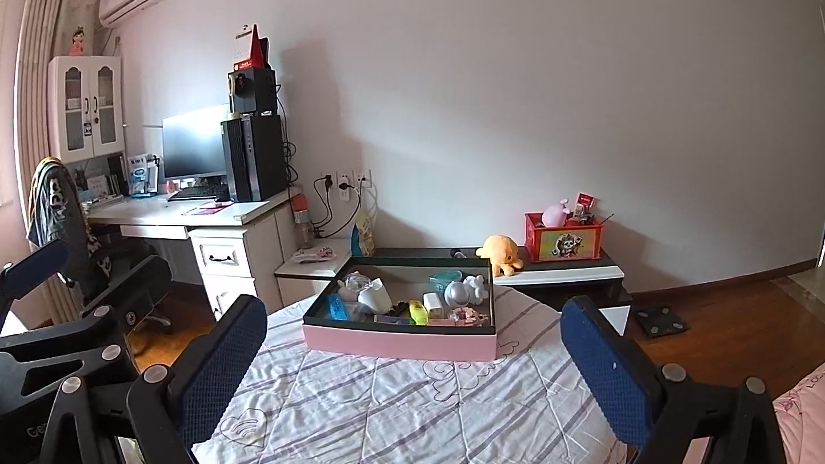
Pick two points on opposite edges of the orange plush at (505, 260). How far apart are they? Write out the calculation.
Actual span ~ 18.4 cm
Opposite edges: (487, 238), (516, 274)
Apparent span = sqrt((516 - 487)**2 + (274 - 238)**2) = 46 px
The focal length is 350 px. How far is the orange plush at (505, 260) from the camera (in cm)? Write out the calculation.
Distance = focal length * actual span / apparent span = 350 * 18.4 / 46 = 140.0 cm
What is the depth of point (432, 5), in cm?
143.4
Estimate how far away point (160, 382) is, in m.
0.062
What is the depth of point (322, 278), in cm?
135.4
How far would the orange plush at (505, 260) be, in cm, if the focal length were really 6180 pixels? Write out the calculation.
Distance = focal length * actual span / apparent span = 6180 * 18.4 / 46 = 2472.0 cm
